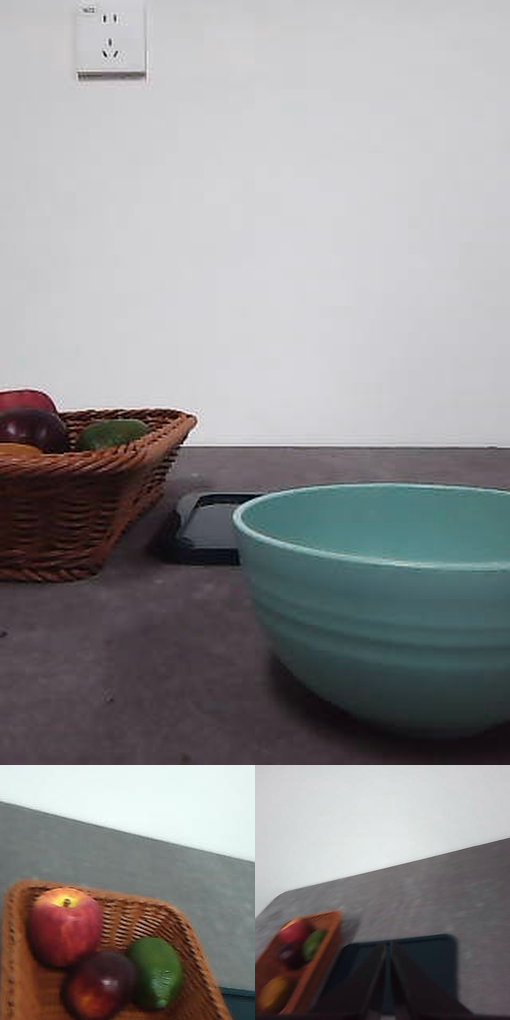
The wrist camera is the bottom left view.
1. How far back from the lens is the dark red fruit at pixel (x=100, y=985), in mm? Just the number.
376
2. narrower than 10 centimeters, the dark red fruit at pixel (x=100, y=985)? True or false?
true
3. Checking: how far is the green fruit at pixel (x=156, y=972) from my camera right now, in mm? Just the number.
418
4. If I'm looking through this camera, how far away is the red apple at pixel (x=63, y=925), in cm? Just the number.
40.4
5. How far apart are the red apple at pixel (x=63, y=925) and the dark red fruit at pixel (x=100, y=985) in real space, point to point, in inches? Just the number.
2.7
